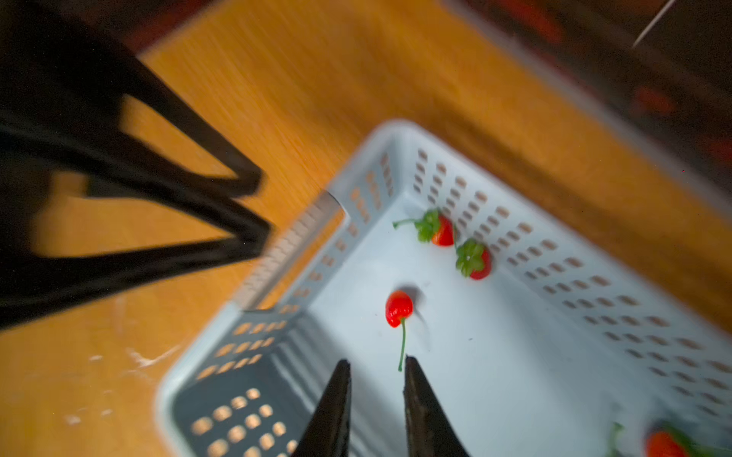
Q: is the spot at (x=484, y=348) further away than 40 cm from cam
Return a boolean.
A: False
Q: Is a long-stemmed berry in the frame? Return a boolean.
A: True
